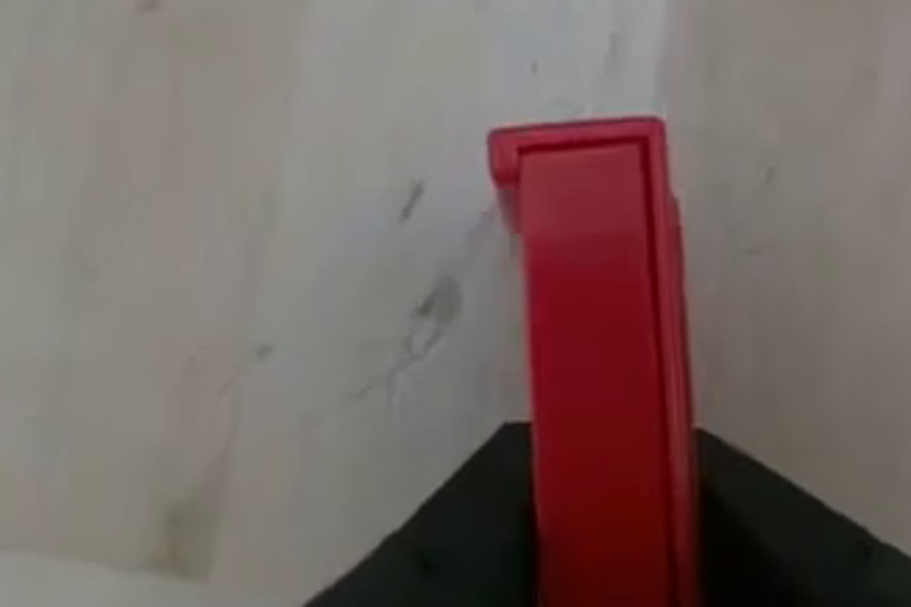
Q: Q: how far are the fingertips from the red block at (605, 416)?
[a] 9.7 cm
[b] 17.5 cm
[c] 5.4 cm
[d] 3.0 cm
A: [d] 3.0 cm
